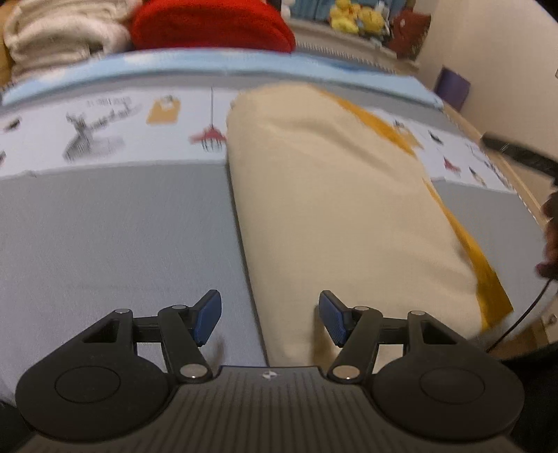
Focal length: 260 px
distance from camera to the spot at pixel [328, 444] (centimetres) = 3.6
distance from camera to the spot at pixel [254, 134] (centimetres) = 24.2
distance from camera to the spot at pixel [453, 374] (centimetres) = 4.9
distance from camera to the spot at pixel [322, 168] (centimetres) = 21.8
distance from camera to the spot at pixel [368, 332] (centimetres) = 8.2
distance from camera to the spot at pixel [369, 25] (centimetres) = 108.9
